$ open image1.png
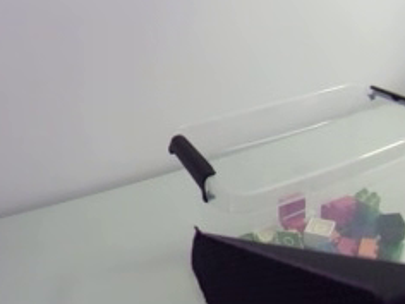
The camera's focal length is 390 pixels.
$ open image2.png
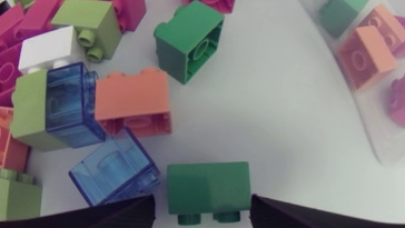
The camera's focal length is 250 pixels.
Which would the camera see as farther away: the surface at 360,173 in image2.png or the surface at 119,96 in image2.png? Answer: the surface at 360,173 in image2.png
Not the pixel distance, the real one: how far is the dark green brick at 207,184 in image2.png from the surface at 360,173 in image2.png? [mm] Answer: 98 mm
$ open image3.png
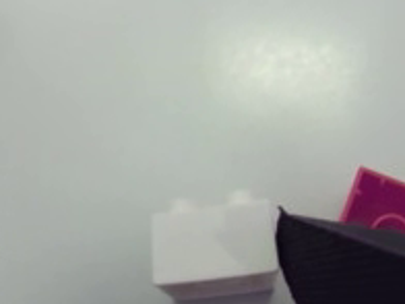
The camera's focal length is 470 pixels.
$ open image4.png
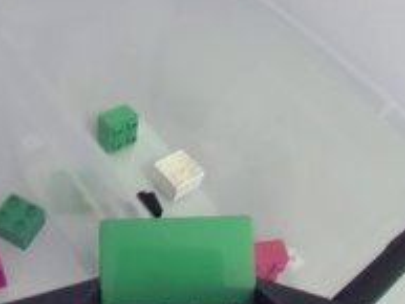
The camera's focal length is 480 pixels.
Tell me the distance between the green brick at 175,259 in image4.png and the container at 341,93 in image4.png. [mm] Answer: 232 mm
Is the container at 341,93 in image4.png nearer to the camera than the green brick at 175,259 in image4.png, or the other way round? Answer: the green brick
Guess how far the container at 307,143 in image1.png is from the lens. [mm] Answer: 509 mm
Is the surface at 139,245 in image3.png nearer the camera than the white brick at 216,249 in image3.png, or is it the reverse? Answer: the white brick at 216,249 in image3.png
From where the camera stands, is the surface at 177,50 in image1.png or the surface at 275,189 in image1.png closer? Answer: the surface at 275,189 in image1.png
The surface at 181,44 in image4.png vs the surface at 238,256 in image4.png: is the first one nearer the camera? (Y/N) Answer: N
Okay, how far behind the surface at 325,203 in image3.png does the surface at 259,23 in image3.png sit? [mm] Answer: 33 mm
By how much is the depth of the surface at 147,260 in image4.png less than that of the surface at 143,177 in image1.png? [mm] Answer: 657 mm
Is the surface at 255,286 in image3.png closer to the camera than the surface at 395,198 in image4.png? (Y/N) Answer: Y
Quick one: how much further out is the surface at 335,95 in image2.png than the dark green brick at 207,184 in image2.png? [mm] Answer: 40 mm
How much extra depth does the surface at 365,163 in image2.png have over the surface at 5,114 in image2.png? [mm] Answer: 29 mm
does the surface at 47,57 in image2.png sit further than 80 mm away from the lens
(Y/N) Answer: Y
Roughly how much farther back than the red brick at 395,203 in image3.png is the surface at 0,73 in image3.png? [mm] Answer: 64 mm
